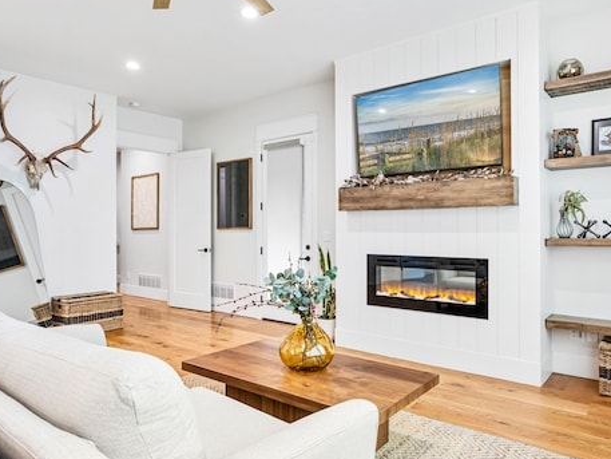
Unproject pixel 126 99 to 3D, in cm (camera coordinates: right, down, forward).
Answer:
(-220, -160, 585)

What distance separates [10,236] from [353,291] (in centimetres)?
342

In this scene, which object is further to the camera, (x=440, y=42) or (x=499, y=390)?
(x=440, y=42)

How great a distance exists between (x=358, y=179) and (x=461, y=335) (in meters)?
1.64

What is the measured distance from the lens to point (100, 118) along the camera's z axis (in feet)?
17.4

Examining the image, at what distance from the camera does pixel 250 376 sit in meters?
2.12

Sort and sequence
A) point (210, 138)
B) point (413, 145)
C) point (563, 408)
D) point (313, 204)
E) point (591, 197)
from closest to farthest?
point (563, 408) < point (591, 197) < point (413, 145) < point (313, 204) < point (210, 138)

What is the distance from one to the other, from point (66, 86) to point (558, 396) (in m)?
5.72

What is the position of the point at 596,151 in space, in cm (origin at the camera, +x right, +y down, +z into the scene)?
(215, -57, 314)

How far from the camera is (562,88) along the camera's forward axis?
10.4ft

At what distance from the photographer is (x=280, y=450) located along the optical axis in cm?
96

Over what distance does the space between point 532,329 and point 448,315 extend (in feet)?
2.19

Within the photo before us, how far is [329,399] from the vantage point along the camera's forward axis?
1.80m

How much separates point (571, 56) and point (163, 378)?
3762 millimetres

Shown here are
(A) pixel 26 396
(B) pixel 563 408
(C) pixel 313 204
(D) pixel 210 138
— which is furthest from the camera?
(D) pixel 210 138

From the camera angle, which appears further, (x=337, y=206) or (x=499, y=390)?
(x=337, y=206)

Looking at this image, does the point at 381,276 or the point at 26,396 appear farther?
the point at 381,276

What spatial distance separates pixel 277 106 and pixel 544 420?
4.41 meters

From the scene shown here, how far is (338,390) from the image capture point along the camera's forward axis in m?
1.92

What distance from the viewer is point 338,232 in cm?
433

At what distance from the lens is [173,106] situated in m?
6.15

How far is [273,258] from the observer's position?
18.8ft

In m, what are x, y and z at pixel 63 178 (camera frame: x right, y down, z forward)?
(-2.68, -0.56, 5.30)
